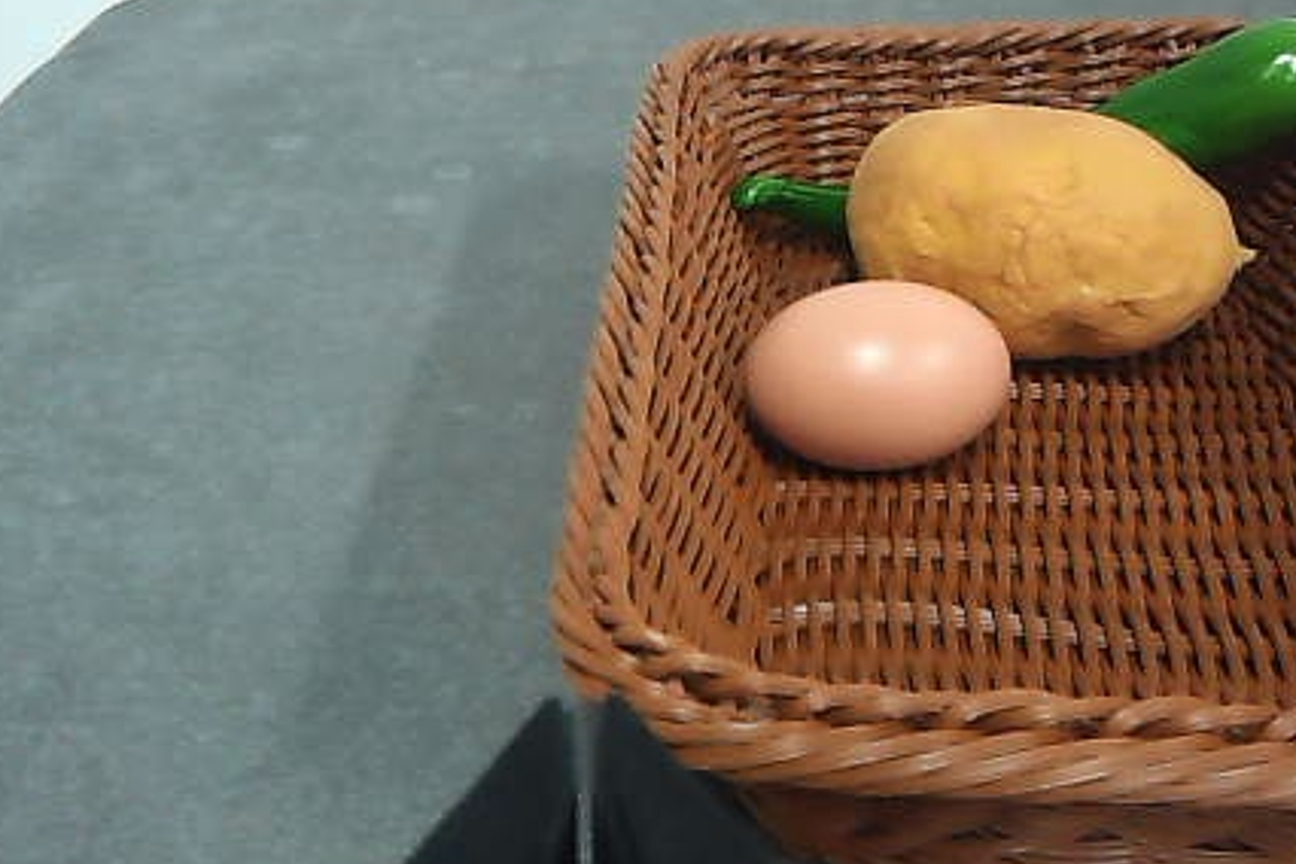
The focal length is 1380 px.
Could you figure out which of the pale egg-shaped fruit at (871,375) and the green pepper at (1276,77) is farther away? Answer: green pepper
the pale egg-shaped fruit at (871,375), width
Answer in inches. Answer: 2.3
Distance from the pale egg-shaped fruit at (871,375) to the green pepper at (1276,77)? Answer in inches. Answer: 5.9
